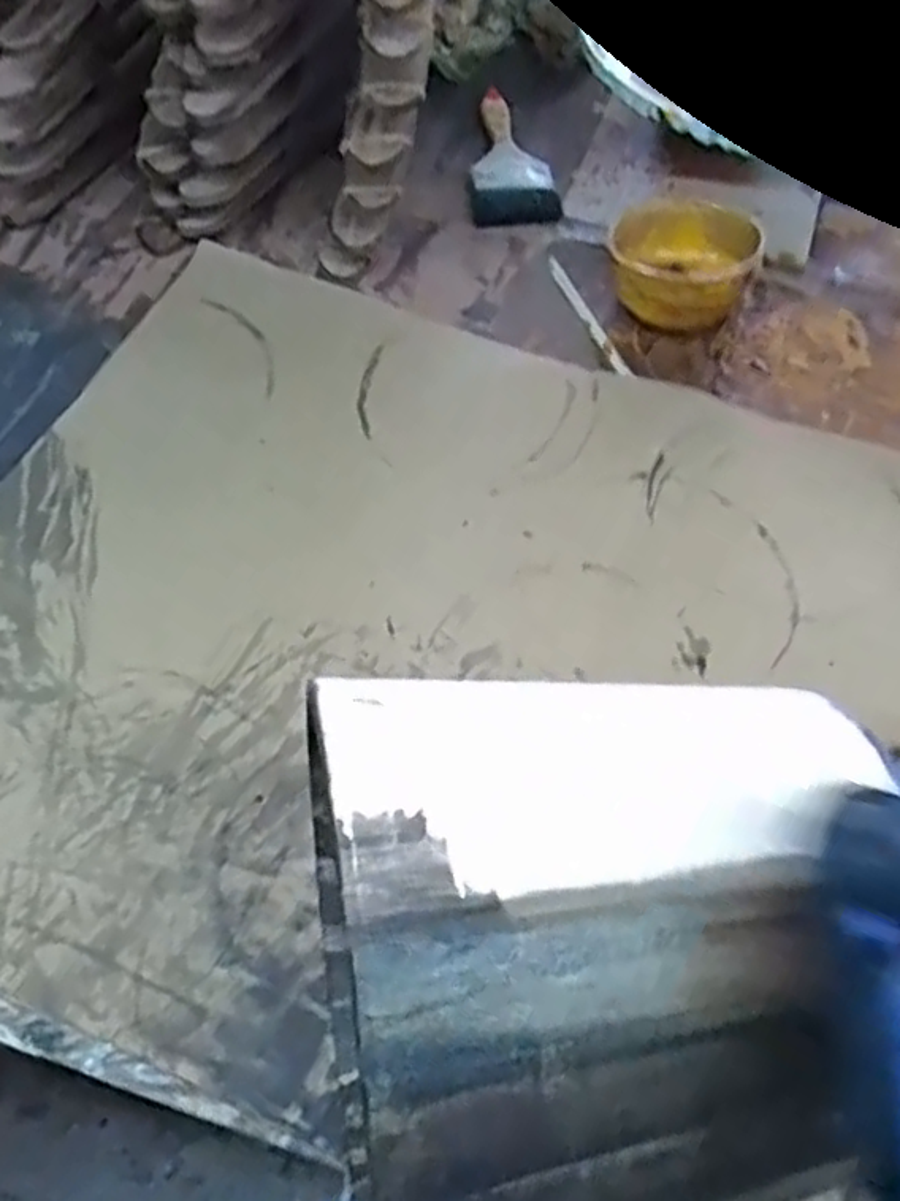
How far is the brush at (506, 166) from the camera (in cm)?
87.4
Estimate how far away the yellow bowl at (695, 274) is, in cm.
74.5
